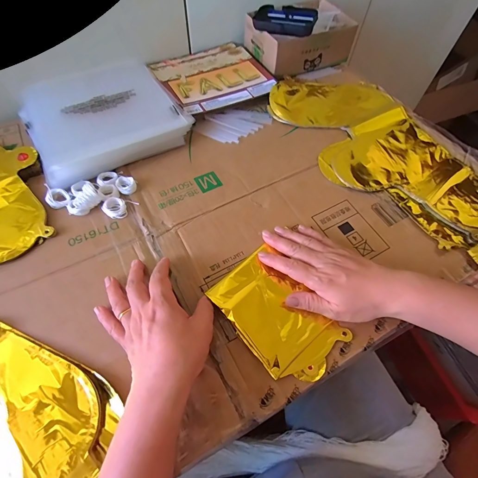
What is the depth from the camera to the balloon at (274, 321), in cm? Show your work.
Opposite edges: (229, 273), (324, 373)
Real span across the line of sight ≈ 15.9 cm
Span in pixels = √((324 − 229)² + (373 − 273)²) = 138 px
Focal length ≈ 290 px
Depth = focal length × real span / span in pixels = 290 × 15.9 / 138 = 33.4 cm
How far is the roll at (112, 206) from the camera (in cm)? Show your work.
Opposite edges: (101, 208), (126, 208)
Real span across the line of sight ≈ 3.5 cm
Span in pixels = 126 − 101 = 25 px
Depth = focal length × real span / span in pixels = 290 × 3.5 / 25 = 40.6 cm
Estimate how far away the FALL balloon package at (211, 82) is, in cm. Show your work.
Opposite edges: (147, 65), (276, 82)
Real span across the line of sight ≈ 24.2 cm
Span in pixels = √((276 − 147)² + (82 − 65)²) = 130 px
Depth = focal length × real span / span in pixels = 290 × 24.2 / 130 = 54.0 cm
